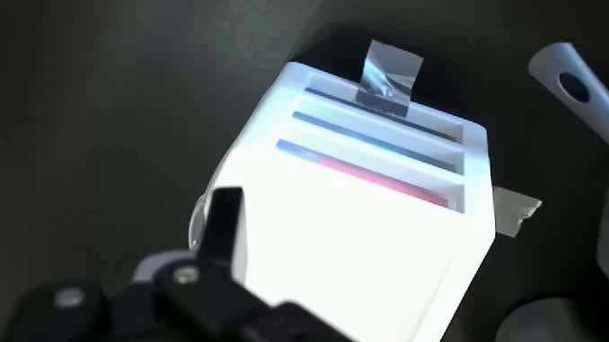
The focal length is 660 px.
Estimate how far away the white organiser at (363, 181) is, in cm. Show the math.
True size: about 19.2 cm
Edge pixels: (232, 145), (480, 265)
Apparent size = sqrt((480 - 232)^2 + (265 - 145)^2) = 276 px
Depth = focal length * true size / apparent size = 660 * 19.2 / 276 = 45.9 cm
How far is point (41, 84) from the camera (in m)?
0.668
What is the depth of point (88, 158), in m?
0.697
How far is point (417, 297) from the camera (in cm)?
48.6
